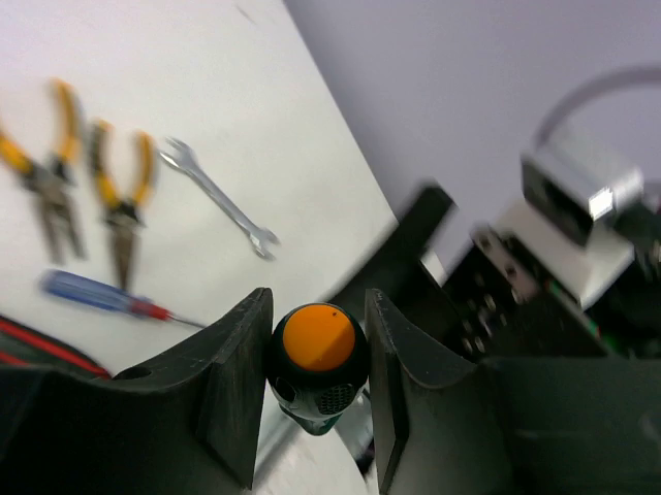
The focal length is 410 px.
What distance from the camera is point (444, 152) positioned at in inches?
25.59

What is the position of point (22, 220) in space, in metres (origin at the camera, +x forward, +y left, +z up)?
(0.318, 0.249, 0.026)

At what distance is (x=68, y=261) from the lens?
33.5 centimetres

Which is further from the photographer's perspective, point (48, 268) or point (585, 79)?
point (585, 79)

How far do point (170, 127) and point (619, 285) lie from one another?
0.423 metres

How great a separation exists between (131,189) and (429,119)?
1.492 ft

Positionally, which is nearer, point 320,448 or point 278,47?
point 320,448

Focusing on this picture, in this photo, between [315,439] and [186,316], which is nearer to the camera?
[186,316]

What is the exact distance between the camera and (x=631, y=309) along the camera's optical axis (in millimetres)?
210

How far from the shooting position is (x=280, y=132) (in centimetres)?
55.2

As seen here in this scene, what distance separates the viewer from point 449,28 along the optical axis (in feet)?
1.856

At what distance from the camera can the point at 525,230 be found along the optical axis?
7.82 inches

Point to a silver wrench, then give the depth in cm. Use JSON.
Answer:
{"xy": [221, 195], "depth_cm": 45.7}

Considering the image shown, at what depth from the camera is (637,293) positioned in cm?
20.6

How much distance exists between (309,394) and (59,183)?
32.0cm

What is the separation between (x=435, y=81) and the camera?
0.608m

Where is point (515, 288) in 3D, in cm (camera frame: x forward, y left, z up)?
(19.5, -8.9, -1.7)

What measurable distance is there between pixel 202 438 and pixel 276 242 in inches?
17.01
